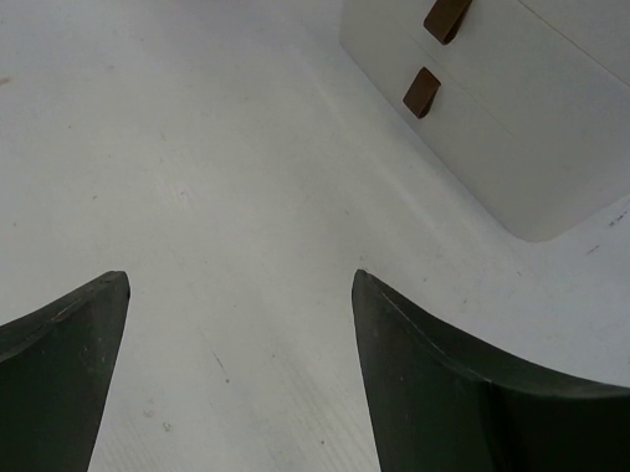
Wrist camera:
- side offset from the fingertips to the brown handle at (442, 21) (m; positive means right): +0.120
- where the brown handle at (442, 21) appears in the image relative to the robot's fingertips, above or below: above
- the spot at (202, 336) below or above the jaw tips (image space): below
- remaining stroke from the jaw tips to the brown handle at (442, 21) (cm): 21.4
